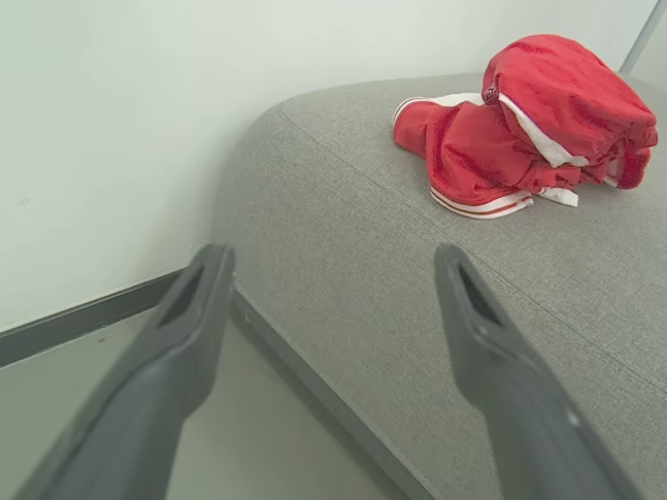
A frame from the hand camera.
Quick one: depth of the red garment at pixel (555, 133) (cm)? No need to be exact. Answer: 38 cm
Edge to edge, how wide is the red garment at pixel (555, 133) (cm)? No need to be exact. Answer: 18 cm
